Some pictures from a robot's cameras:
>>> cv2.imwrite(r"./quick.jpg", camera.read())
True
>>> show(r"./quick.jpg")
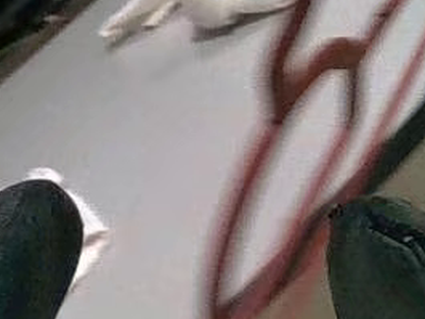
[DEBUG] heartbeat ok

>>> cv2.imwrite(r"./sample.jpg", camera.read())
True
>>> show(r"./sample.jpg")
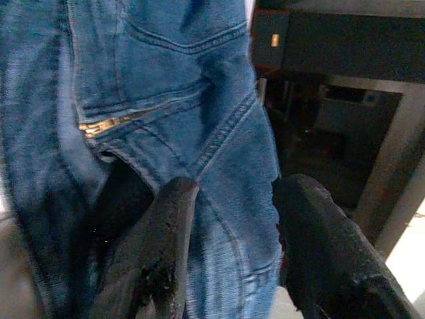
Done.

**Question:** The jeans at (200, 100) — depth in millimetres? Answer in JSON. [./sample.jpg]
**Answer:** {"result_mm": 207}

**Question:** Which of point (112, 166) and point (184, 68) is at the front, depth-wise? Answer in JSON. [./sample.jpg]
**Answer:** {"result": "point (112, 166)"}

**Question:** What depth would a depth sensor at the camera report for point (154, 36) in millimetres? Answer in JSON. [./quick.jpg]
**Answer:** {"result_mm": 640}

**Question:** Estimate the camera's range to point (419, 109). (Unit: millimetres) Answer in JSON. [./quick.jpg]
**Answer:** {"result_mm": 304}

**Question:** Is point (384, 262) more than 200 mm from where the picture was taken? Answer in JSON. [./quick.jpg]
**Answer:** {"result": false}

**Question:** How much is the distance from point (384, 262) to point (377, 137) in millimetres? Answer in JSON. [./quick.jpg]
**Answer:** {"result_mm": 225}

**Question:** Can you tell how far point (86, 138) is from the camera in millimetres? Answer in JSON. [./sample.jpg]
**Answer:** {"result_mm": 147}

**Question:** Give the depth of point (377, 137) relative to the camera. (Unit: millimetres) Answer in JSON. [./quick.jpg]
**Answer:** {"result_mm": 301}

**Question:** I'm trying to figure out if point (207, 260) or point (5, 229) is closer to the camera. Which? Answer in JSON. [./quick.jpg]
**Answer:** {"result": "point (5, 229)"}

